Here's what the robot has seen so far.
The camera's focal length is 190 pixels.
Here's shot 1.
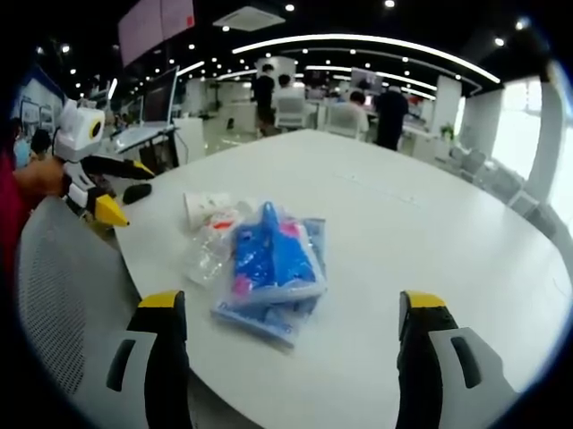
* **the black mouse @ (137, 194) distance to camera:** 399 millimeters
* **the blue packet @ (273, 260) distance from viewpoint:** 201 millimeters
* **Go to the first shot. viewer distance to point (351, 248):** 313 millimeters
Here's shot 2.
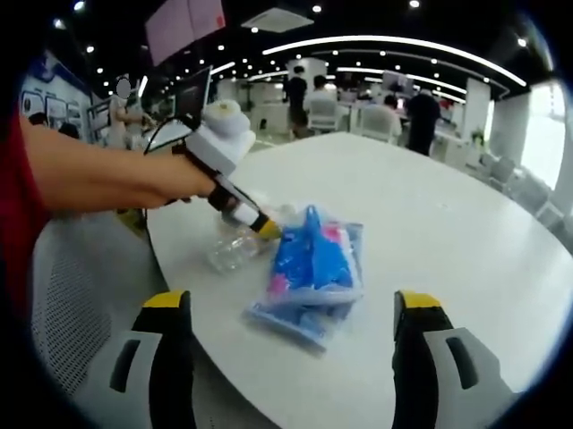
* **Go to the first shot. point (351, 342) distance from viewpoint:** 178 millimeters
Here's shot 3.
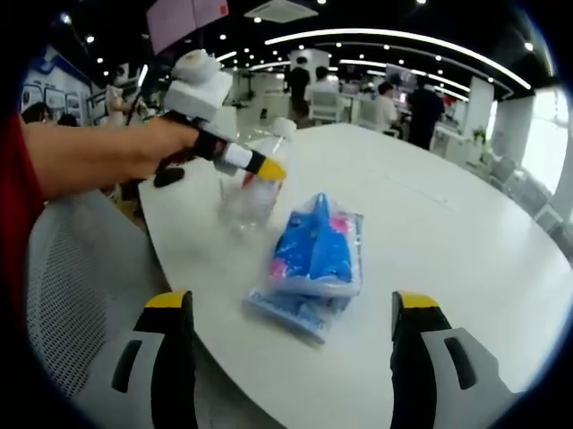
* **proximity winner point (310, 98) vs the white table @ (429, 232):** the white table @ (429, 232)
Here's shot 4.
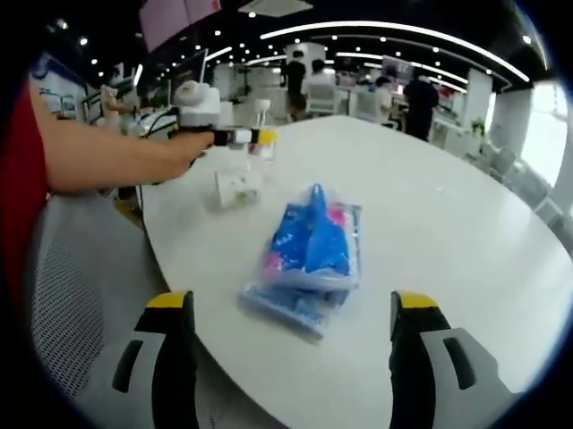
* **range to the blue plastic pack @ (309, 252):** 192 millimeters
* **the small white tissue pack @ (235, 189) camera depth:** 313 millimeters
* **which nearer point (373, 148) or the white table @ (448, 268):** the white table @ (448, 268)
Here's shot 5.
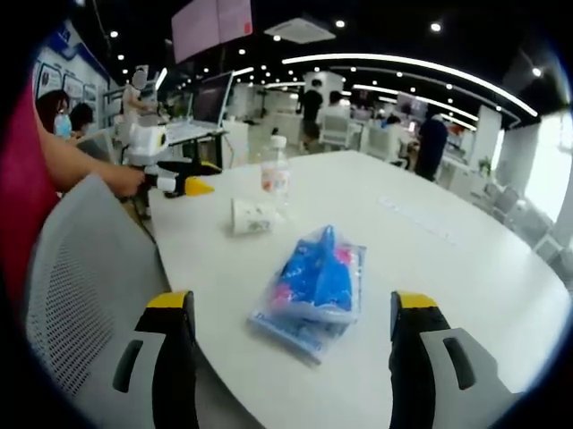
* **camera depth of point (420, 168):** 2180 millimeters
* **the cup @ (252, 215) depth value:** 339 millimeters
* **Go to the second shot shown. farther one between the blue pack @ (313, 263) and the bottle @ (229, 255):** the bottle
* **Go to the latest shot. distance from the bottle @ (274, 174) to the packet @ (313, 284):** 240 millimeters
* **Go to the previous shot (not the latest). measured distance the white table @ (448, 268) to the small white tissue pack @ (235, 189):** 392 millimeters
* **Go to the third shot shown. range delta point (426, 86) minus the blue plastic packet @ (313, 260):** 1410 millimeters
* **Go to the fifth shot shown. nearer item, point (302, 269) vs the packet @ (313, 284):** the packet @ (313, 284)
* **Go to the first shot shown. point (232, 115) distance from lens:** 4373 millimeters
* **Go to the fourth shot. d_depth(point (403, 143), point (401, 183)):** 296 millimeters
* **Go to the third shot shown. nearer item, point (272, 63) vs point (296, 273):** point (296, 273)
